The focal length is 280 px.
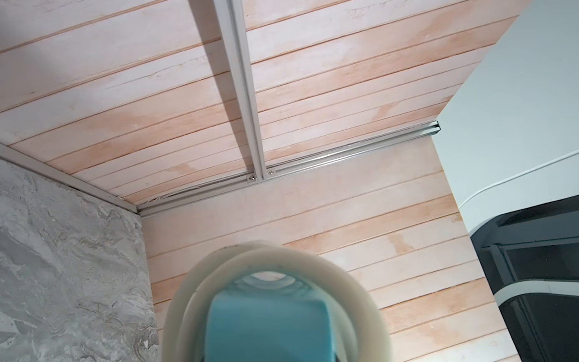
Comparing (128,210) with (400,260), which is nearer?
(128,210)

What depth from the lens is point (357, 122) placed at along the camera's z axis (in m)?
0.77

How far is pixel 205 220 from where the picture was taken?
817 mm

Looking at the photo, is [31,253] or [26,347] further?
[31,253]

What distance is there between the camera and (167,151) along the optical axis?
0.60 meters

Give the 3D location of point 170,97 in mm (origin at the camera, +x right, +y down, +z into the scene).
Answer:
(-199, -129, 464)

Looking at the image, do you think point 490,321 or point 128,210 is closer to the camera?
point 128,210

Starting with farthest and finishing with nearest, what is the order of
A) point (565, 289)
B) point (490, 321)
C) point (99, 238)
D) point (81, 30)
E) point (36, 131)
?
point (565, 289), point (490, 321), point (99, 238), point (36, 131), point (81, 30)

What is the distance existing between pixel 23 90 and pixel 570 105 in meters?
2.02

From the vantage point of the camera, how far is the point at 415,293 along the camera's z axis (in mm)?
800

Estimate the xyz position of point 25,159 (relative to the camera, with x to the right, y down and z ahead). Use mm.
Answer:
(-434, -32, 438)

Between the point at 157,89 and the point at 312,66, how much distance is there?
10.50 inches

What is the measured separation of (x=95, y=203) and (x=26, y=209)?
172mm

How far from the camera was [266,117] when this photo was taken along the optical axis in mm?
614

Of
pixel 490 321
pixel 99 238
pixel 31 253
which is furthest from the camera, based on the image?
pixel 490 321

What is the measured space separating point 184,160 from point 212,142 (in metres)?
0.09

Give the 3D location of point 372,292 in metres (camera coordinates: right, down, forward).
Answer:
(0.231, 0.298, 0.795)

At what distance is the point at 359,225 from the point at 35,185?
74.7 cm

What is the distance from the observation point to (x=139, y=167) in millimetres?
618

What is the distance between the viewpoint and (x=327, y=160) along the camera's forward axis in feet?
2.83

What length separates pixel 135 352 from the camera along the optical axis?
22.20 inches

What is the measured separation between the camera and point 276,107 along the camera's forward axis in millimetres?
594

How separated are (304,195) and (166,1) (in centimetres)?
60.5
